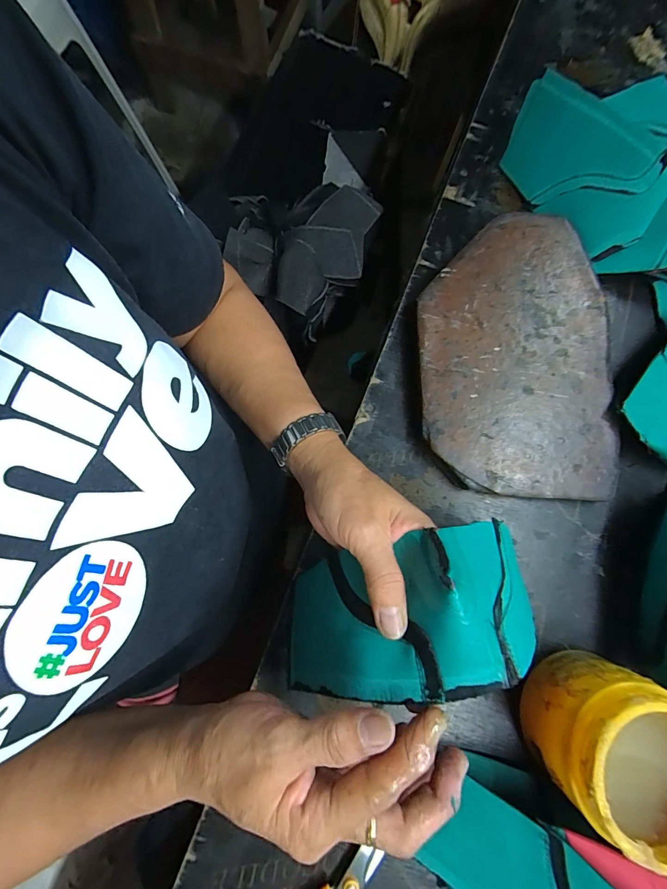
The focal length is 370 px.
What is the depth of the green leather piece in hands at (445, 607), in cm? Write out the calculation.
Endpoints: (291, 615), (533, 617)
Physical size ≈ 15.2 cm
Size in pixels = sqrt((533 - 291)^2 + (617 - 615)^2) = 242 px
Depth = focal length * physical size / size in pixels = 370 * 15.2 / 242 = 23.2 cm
